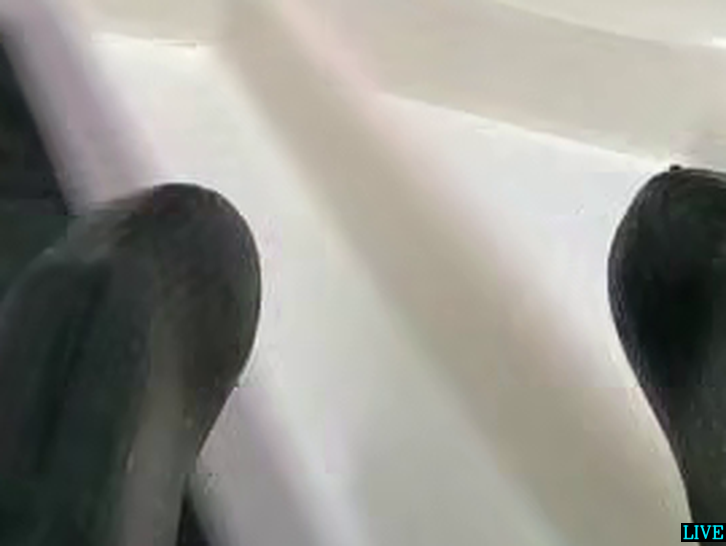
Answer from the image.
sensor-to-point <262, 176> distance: 0.20 m
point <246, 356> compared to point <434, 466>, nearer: Point <246, 356>
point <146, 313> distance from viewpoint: 0.08 m
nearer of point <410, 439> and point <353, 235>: Point <410, 439>
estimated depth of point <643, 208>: 0.10 m
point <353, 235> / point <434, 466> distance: 0.06 m
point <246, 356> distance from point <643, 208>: 0.04 m
